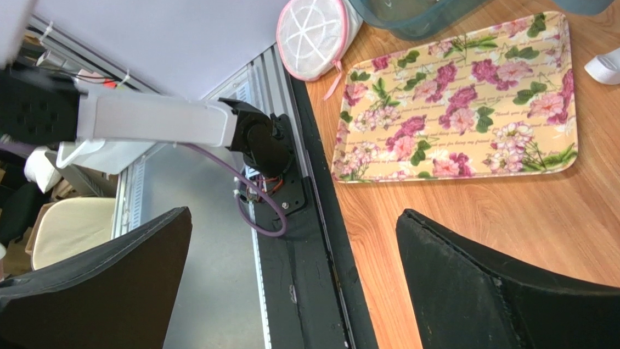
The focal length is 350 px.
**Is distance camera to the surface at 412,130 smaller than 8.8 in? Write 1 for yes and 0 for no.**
0

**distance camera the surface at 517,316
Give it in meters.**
0.070 m

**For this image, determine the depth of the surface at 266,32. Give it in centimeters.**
77.1 cm

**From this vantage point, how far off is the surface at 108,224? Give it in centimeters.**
139.4 cm

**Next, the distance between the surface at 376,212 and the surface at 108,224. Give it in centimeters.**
129.2 cm

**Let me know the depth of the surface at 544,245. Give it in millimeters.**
369 mm

